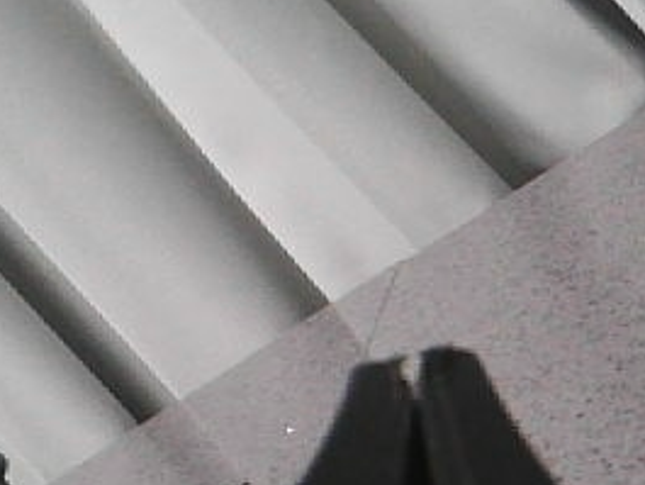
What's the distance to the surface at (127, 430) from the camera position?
77.9 centimeters
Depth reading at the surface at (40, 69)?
69.5 centimeters
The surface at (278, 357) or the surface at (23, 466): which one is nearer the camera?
The surface at (278, 357)
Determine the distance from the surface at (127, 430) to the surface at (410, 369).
30.7 centimeters
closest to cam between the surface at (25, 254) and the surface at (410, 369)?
The surface at (410, 369)
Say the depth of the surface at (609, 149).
58.8 centimeters
